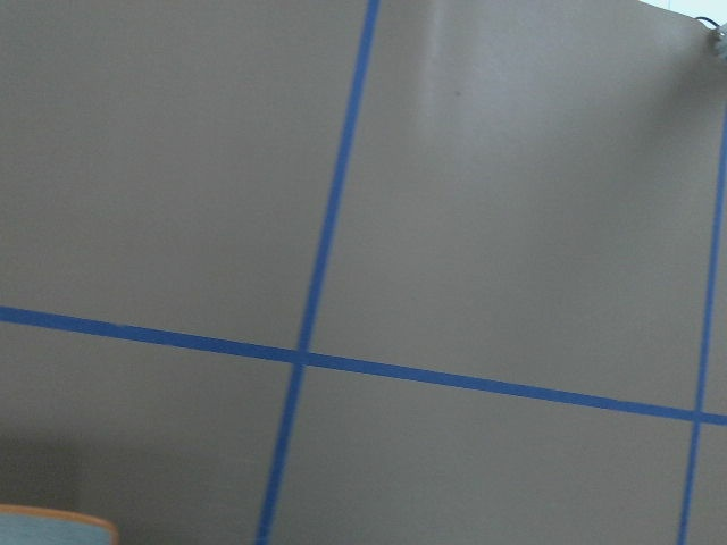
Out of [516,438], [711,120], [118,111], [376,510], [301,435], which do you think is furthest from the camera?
[711,120]

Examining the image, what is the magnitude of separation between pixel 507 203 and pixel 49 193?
0.354 m

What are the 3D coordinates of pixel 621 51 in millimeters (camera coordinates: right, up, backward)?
(245, 212, -498)

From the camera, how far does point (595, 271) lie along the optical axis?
506 mm

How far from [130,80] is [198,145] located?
0.197 ft

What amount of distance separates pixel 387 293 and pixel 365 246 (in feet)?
0.142

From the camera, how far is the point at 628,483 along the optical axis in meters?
0.541

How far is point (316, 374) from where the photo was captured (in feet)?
1.364

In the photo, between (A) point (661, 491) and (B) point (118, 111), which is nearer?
(B) point (118, 111)

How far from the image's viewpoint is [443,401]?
18.02 inches

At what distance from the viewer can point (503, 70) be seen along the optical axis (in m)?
0.456

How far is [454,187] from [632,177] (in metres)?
0.197

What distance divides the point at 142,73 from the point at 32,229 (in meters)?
0.127

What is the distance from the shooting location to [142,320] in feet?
1.211

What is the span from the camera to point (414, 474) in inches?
17.81

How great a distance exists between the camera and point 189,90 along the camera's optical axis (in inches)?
14.54

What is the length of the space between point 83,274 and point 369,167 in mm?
221

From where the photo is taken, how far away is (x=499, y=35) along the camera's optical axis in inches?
17.79

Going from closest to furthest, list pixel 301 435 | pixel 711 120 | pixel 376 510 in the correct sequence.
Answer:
pixel 301 435, pixel 376 510, pixel 711 120

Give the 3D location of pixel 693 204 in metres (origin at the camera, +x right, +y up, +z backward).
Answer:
(0.342, 0.072, -0.545)

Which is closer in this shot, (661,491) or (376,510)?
(376,510)

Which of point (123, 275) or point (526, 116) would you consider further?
point (526, 116)

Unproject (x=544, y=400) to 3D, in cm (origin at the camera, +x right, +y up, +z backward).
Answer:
(17.0, -11.8, -49.6)
